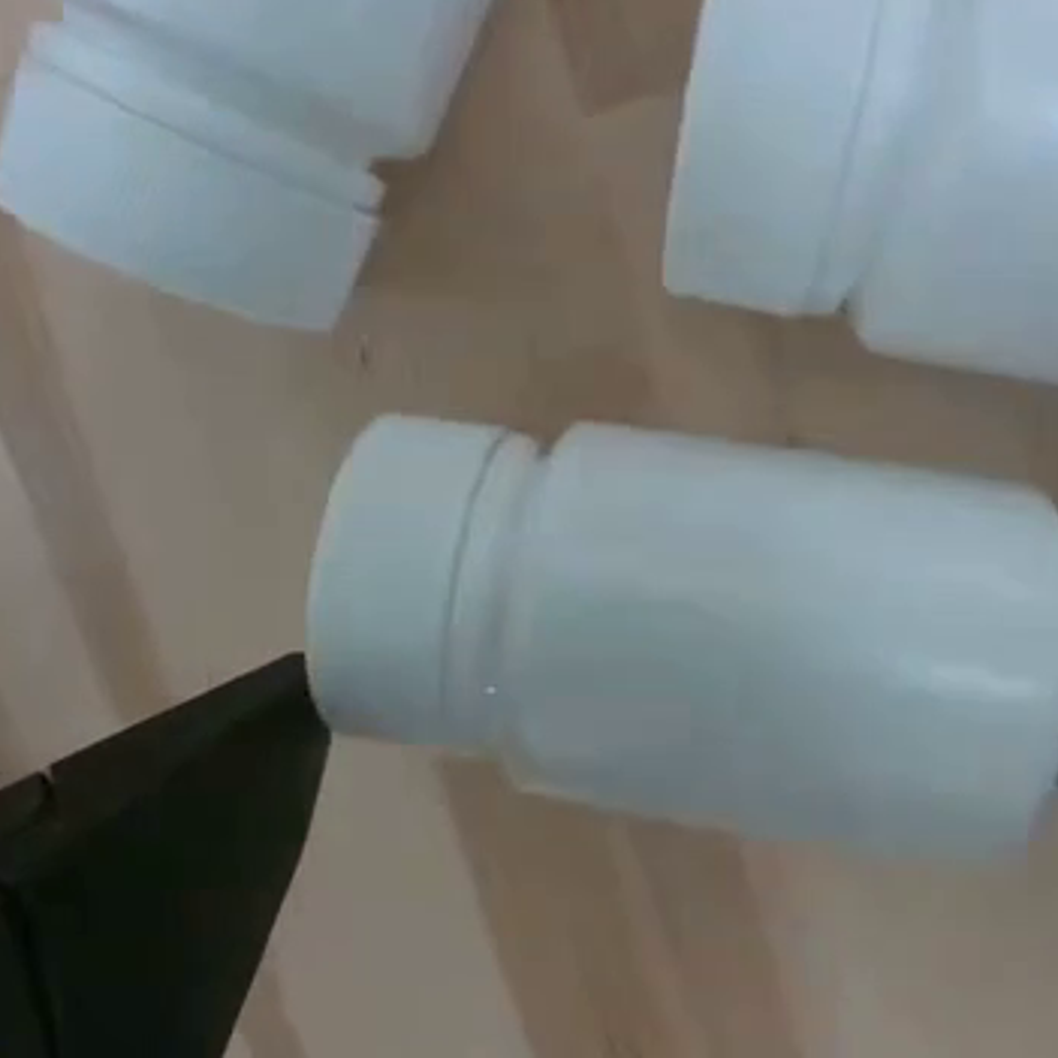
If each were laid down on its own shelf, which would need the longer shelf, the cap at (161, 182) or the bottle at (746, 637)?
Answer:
the bottle
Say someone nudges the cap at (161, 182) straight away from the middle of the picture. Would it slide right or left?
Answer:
left
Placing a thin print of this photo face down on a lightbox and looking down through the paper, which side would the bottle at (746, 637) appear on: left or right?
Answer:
left
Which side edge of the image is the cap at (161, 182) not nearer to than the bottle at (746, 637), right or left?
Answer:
right
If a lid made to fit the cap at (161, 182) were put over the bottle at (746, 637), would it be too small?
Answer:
yes
